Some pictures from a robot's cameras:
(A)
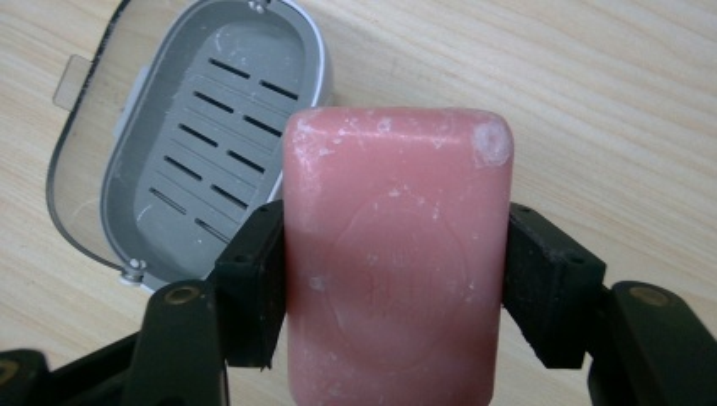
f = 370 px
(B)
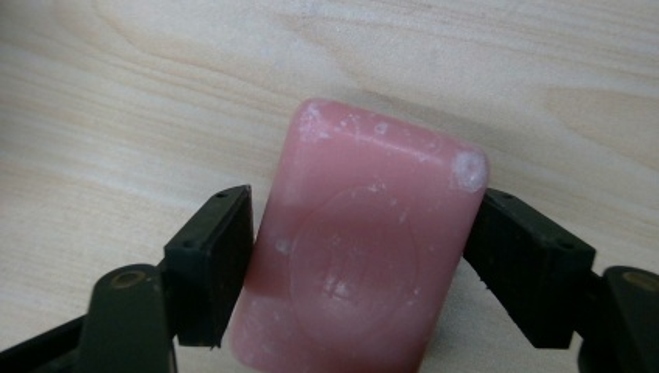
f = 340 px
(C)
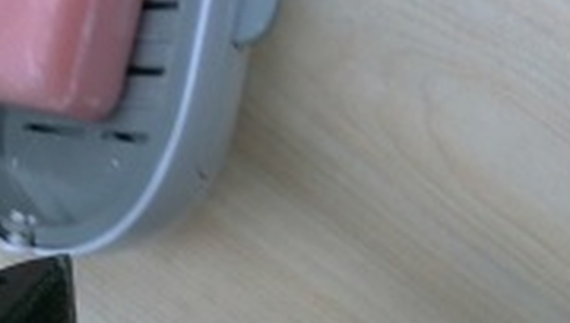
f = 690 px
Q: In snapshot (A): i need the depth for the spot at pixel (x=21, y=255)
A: It's about 21.5 centimeters away.
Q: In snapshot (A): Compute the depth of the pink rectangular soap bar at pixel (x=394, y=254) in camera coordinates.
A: Looks like 7.9 centimeters.
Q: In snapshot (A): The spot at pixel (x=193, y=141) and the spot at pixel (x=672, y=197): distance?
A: The distance is about 22.8 centimeters.
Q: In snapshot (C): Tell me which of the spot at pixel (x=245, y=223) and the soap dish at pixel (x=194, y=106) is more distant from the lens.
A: That's the spot at pixel (x=245, y=223).
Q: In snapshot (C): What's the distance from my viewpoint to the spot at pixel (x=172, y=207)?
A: Estimated at 15.8 centimeters.
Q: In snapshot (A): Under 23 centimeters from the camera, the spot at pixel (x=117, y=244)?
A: Yes.
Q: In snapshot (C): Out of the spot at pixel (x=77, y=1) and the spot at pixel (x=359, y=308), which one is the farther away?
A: The farther one is the spot at pixel (x=359, y=308).
